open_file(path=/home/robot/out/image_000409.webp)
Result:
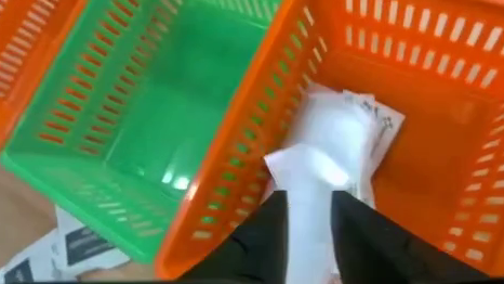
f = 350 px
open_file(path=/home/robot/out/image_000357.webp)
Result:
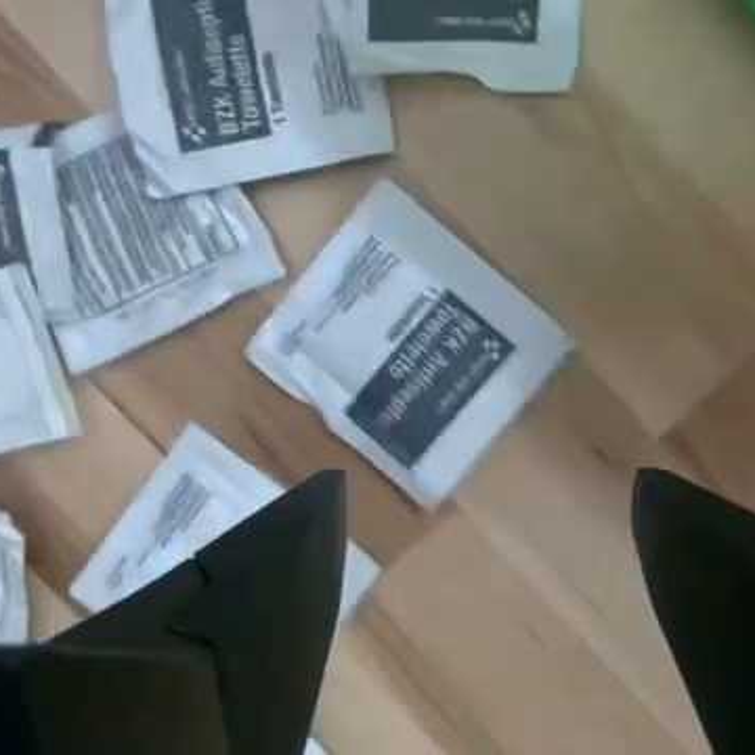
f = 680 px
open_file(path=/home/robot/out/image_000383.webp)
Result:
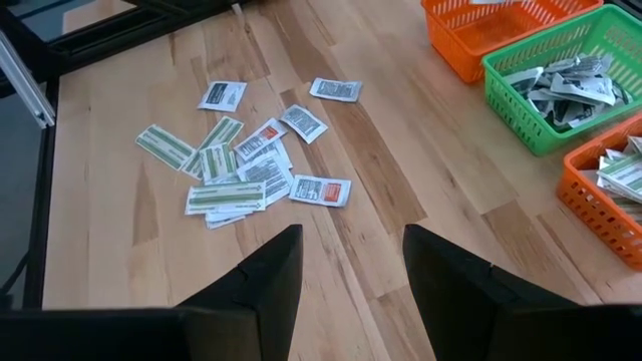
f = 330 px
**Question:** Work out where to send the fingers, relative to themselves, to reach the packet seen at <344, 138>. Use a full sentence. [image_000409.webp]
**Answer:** Seen from the gripper's frame, the fingertips reach the packet seen at <344, 138> by moving 0.019 m to the right, 0.002 m up and 0.057 m forward.

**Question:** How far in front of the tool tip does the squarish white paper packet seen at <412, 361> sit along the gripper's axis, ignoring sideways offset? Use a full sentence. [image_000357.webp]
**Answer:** Looking down the gripper's axis, the fingertips are behind the squarish white paper packet seen at <412, 361> by 0.050 m.

